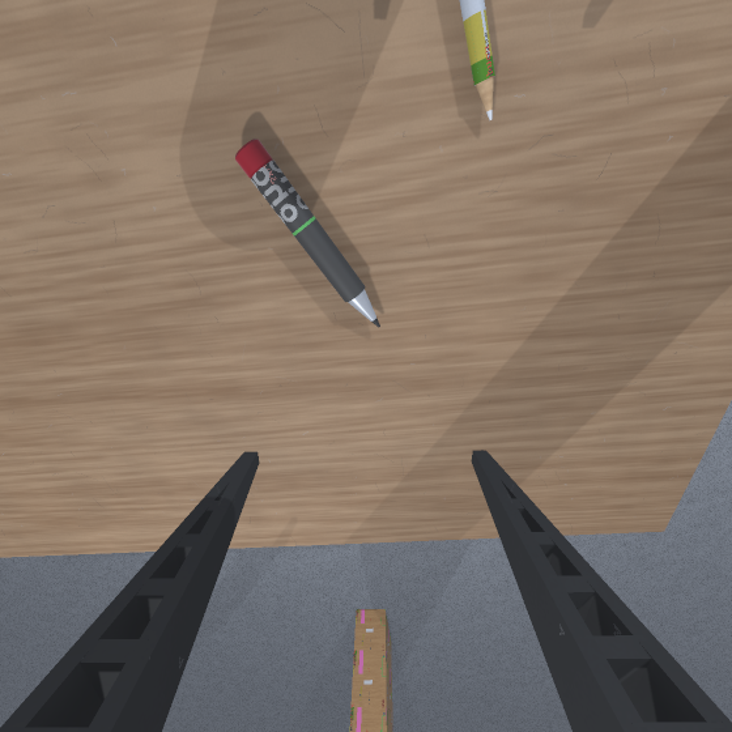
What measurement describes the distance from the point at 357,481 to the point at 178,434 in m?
0.154

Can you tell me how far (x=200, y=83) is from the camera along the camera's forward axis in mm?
168

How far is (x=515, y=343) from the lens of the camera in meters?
0.234

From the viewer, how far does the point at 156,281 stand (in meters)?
0.220

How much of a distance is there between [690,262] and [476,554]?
1.643 meters

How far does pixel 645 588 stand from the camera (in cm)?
164.3

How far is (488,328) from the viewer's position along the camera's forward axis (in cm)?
22.9

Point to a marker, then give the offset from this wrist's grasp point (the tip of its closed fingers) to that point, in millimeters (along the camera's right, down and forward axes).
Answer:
(303,225), offset (-33, -103, 73)

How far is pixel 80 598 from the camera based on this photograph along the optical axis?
6.183 ft

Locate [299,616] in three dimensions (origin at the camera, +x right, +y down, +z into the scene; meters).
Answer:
(-0.357, 1.355, 1.904)

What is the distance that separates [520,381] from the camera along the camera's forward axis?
24.9 centimetres

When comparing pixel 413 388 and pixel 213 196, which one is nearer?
pixel 213 196

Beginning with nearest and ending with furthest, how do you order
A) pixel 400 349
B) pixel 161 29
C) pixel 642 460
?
pixel 161 29 → pixel 400 349 → pixel 642 460

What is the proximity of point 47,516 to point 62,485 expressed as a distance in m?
0.061

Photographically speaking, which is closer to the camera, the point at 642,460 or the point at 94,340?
the point at 94,340

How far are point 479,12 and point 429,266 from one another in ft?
0.354

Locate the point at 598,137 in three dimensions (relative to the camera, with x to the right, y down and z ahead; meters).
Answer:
(0.115, -0.113, 0.174)

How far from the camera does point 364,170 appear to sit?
18.5 centimetres
